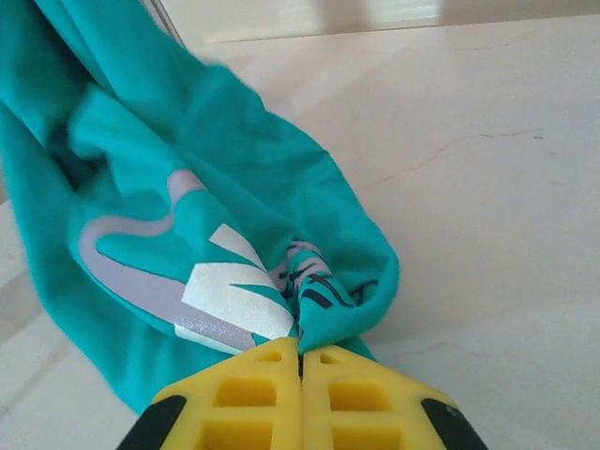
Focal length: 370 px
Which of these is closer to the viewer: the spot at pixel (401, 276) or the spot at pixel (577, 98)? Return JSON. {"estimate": "spot at pixel (401, 276)"}
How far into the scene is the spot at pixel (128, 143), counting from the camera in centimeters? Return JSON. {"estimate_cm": 15.8}
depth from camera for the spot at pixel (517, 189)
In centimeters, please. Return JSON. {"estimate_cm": 28.8}
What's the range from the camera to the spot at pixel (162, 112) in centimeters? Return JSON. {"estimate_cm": 18.5}
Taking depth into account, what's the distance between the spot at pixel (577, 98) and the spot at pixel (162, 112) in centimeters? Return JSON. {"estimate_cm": 36.0}
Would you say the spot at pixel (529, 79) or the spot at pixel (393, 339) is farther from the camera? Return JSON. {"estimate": "spot at pixel (529, 79)"}
